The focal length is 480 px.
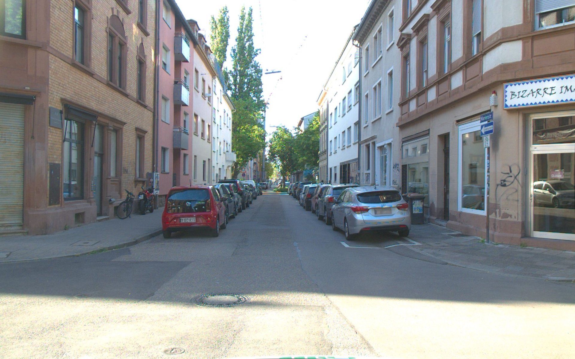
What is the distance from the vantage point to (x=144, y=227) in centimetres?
1591

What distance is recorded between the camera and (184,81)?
106ft

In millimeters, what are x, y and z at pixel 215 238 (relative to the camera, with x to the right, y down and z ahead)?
(-2194, 1694, 13773)

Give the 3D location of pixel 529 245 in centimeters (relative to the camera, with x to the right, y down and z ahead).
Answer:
(575, 158, 1169)

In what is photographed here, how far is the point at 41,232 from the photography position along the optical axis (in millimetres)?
12700

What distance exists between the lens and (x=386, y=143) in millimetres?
25047

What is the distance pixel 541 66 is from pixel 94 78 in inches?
530

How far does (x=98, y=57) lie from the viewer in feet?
54.4

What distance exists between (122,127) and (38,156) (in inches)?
270

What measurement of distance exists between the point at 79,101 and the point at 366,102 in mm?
20103

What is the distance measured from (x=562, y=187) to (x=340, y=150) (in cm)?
2873

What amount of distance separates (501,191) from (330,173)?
129 feet

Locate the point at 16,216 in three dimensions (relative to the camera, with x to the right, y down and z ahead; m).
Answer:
(-7.15, 0.99, 12.56)

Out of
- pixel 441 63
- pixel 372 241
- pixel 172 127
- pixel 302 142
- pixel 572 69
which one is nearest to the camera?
pixel 572 69

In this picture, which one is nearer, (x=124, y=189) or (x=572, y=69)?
(x=572, y=69)

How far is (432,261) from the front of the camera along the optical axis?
10.3 metres

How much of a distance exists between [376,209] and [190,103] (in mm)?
24189

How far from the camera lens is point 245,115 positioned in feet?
238

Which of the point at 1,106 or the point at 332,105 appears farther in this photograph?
the point at 332,105

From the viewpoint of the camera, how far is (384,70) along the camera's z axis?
26.0 m

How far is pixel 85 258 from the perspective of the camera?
1029cm

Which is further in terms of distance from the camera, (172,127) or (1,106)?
(172,127)

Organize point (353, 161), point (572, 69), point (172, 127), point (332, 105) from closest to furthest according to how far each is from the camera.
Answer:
point (572, 69) < point (172, 127) < point (353, 161) < point (332, 105)
